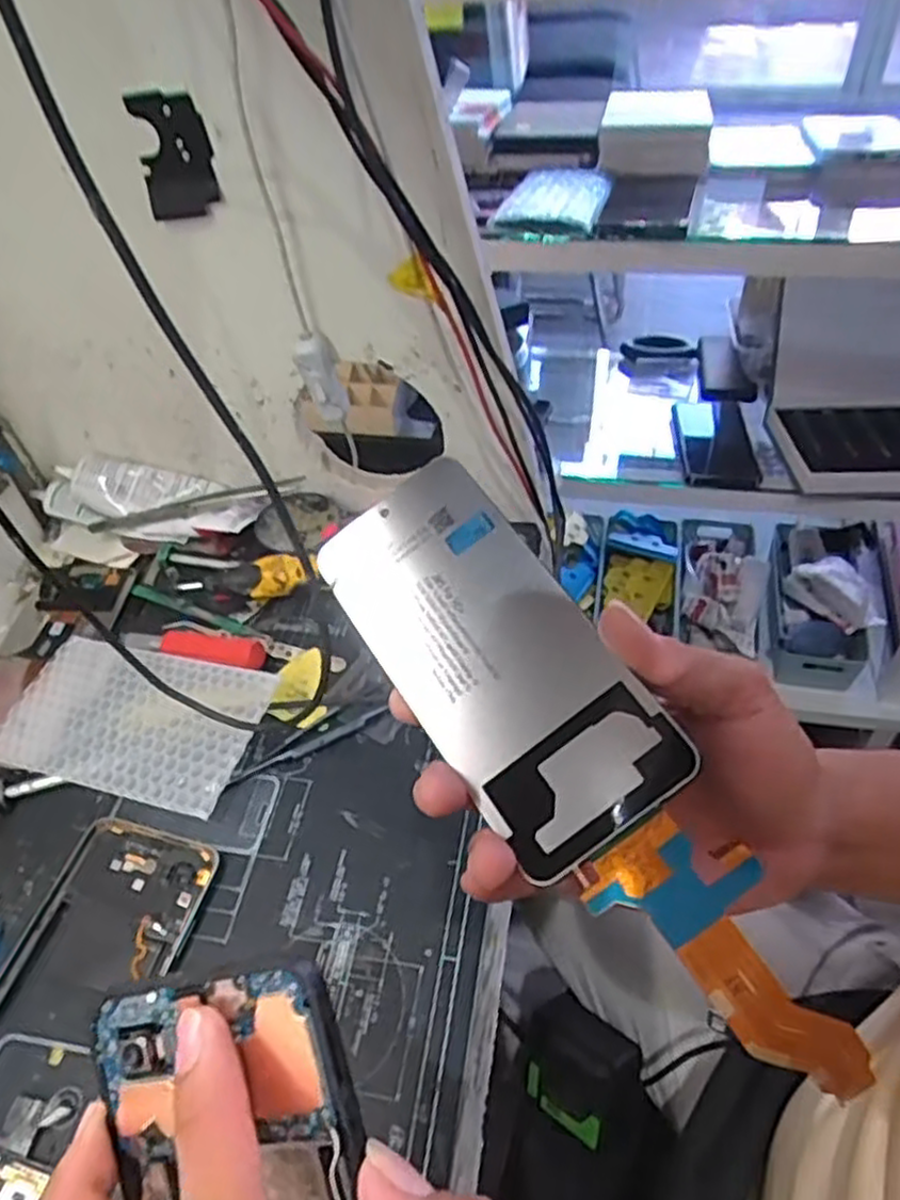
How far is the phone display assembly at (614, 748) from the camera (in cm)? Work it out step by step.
Edges: (412, 477), (845, 1100)
Physical span ≈ 27.8 cm
Span in the image = √((845 - 412)² + (1100 - 477)²) = 759 px
Focal length ≈ 780 px
Depth = focal length × physical span / span in the image = 780 × 27.8 / 759 = 28.6 cm
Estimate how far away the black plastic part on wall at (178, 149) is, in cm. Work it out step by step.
Edges: (158, 91), (192, 219)
Physical span ≈ 6.7 cm
Span in the image = √((192 - 158)² + (219 - 91)²) = 132 px
Depth = focal length × physical span / span in the image = 780 × 6.7 / 132 = 39.6 cm
